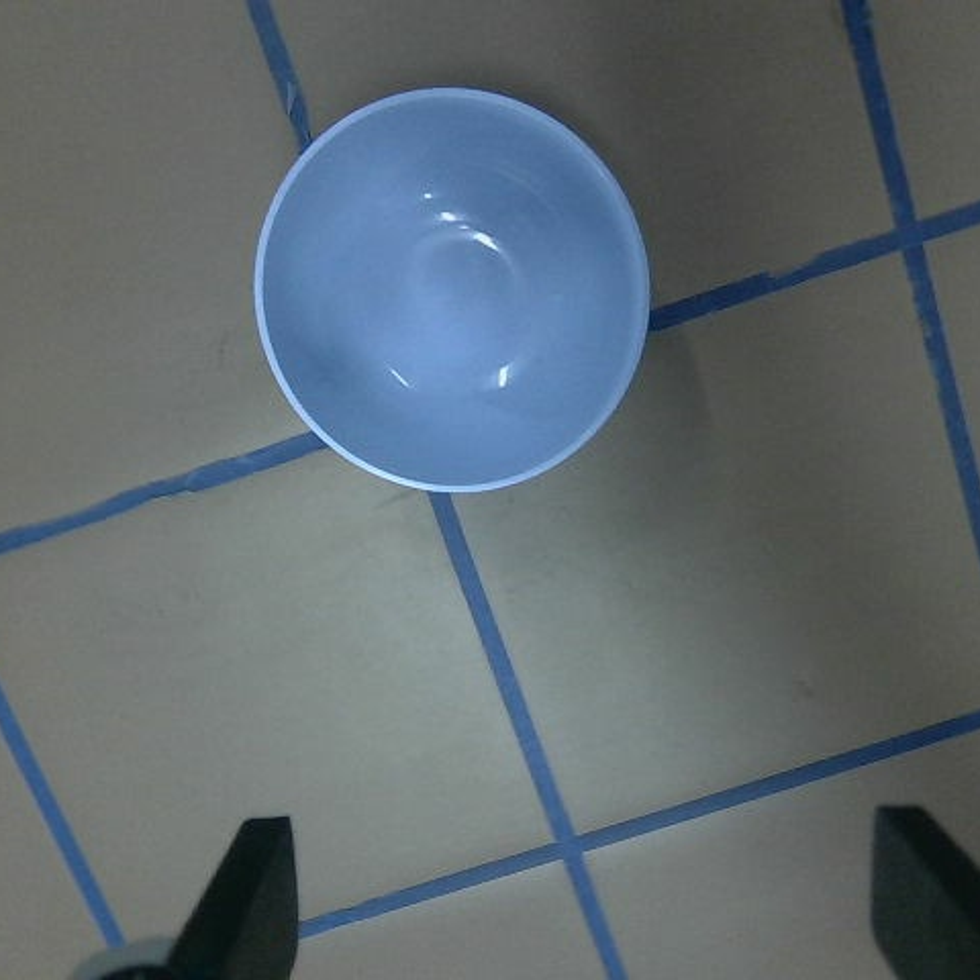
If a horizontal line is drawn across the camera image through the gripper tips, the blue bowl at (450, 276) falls above it.
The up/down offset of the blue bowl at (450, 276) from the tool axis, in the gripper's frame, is 123 mm up.
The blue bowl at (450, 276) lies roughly 303 mm from the fingertips.
